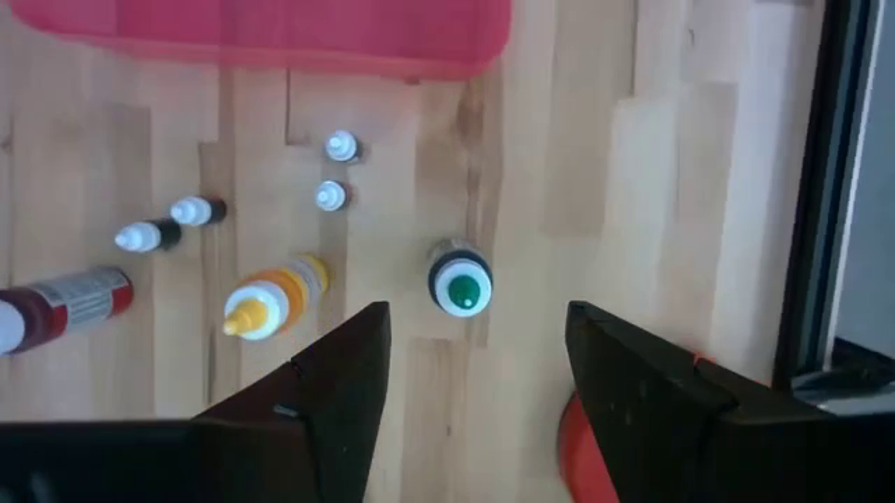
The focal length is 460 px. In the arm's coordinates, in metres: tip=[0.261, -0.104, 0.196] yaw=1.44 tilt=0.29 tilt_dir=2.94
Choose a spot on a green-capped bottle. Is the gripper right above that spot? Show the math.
Green-capped bottle: pixel (459, 284)
Where the gripper would land: (463, 273)
Error right in the picture ~ -0.002 m
Error up in the picture ~ -0.005 m
Picture right, in the arm's axes = (cos(yaw), sin(yaw)) = (cos(1.44), sin(1.44)) = (0.130, 0.991)
Picture up, in the arm's axes = (-sin(yaw), cos(yaw)) = (-0.991, 0.130)
Move = error right * picture right + error up * picture up = -0.002 * (0.130, 0.991) + (-0.005) * (-0.991, 0.130) = (0.005, -0.003) m
Target = tip + move = (0.261, -0.104) + (0.005, -0.003) = (0.266, -0.107) m
Length of the move = sqrt(0.005**2 + (-0.003)**2) = 0.006 m
Lined up (within 0.02 m)? 0.006 < 0.02, so yes
